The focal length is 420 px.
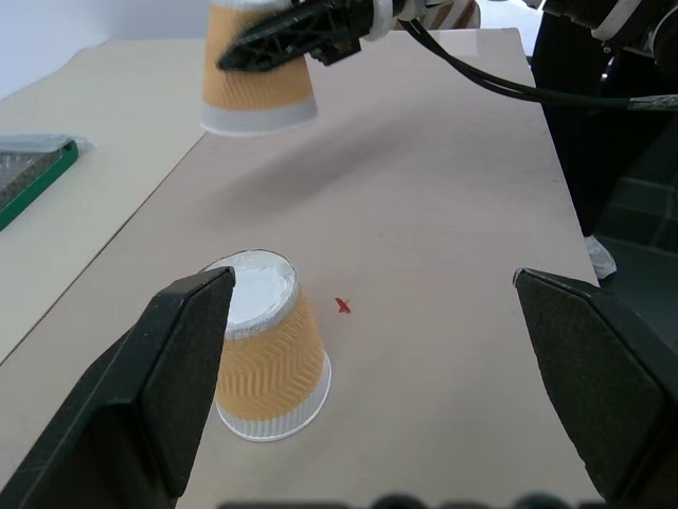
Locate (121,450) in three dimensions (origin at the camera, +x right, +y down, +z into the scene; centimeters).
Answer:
(-3.1, 2.8, 5.9)

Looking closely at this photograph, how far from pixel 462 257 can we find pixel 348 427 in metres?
0.15

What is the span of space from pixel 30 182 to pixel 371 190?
0.35m

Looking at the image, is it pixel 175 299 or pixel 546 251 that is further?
pixel 546 251

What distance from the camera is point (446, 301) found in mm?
282

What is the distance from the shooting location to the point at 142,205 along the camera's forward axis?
1.341 feet

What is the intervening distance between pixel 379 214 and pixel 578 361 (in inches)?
11.20

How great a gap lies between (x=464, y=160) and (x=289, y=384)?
0.946 ft

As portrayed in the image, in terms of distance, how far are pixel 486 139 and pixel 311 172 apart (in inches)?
7.19

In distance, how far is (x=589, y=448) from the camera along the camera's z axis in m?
0.07

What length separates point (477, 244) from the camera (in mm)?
319

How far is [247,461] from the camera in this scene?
216 millimetres

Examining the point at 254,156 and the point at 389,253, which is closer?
the point at 389,253

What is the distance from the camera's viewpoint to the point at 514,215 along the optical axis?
0.34 m

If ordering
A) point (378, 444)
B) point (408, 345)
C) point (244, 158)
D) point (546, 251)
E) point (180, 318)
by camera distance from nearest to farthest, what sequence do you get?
point (180, 318) → point (378, 444) → point (408, 345) → point (546, 251) → point (244, 158)

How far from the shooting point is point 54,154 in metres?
0.46

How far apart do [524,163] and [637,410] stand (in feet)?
1.22

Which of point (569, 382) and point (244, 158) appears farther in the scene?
point (244, 158)

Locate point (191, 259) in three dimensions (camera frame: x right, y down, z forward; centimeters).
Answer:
(-11.9, 0.4, 34.0)

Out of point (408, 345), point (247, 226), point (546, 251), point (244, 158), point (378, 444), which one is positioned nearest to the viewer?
point (378, 444)

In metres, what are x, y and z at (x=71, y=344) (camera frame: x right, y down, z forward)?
(-0.185, 0.063, 0.289)

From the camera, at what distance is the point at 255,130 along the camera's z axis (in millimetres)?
332

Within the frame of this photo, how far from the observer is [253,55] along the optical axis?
28.1cm
